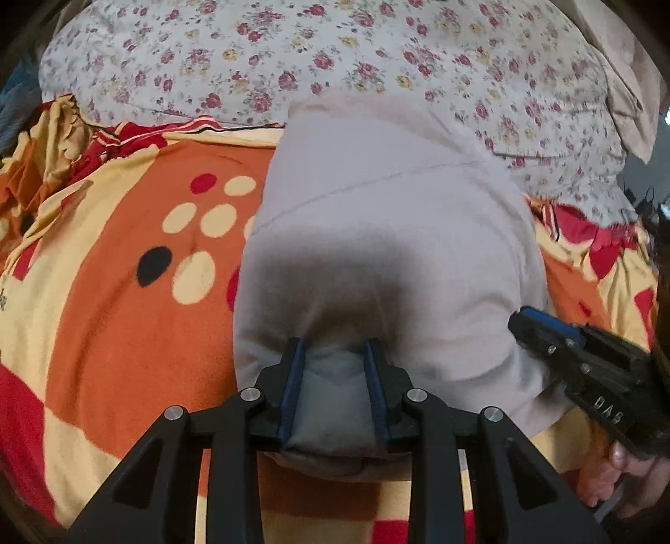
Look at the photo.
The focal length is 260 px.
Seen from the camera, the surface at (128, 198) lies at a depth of 18.2 centimeters.
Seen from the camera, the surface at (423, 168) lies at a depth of 14.7 centimeters.
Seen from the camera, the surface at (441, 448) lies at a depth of 5.3 centimeters.
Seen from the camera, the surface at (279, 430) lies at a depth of 6.8 centimeters.
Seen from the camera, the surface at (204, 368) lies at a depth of 11.9 centimeters.
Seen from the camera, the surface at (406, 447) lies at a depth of 6.3 centimeters.
